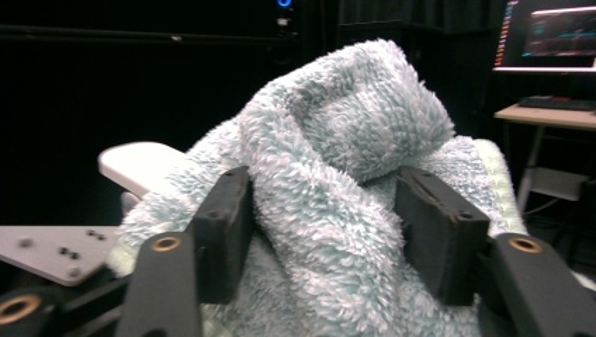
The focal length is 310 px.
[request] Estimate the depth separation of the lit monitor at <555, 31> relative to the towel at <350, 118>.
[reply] 1.38 m
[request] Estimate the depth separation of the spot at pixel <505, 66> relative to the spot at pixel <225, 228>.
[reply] 1.56 m
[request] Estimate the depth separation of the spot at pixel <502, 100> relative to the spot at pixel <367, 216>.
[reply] 1.70 m
